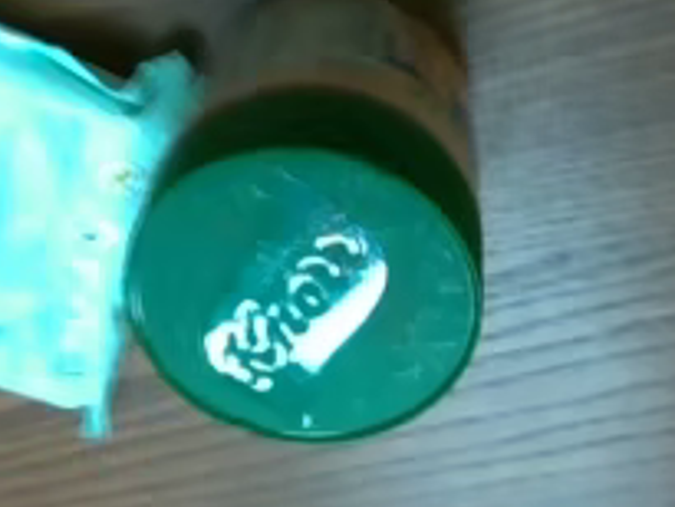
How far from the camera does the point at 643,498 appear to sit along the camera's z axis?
0.33 meters

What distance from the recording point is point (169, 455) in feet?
1.09

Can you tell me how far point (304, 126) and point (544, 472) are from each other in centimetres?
17.7

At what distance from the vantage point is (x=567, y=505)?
12.96 inches

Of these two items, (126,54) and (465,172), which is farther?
(126,54)

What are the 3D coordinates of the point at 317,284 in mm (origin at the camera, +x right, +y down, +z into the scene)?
(-4, 5, 190)

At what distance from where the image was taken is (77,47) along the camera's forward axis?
260mm

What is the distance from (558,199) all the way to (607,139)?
0.064 feet

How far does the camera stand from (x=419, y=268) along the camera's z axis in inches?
7.37

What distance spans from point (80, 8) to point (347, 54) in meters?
0.08

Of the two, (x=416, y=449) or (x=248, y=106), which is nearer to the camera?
(x=248, y=106)

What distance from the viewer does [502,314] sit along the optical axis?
11.53 inches

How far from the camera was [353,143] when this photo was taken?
181mm

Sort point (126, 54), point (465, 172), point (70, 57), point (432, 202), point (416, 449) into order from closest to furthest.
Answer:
point (432, 202)
point (465, 172)
point (70, 57)
point (126, 54)
point (416, 449)

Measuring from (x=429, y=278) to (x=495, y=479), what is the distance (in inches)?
6.09

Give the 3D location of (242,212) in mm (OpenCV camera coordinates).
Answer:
(-17, -7, 184)

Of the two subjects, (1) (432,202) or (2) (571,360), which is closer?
(1) (432,202)

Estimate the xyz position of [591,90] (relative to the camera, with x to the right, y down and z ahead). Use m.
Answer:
(0.059, -0.039, 0.256)

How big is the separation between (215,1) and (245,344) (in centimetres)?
9.4

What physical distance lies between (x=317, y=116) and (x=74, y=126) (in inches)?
3.09

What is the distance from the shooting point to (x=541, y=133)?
26.3 cm

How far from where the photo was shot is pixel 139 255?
190 millimetres

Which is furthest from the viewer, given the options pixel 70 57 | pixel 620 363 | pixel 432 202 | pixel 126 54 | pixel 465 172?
pixel 620 363
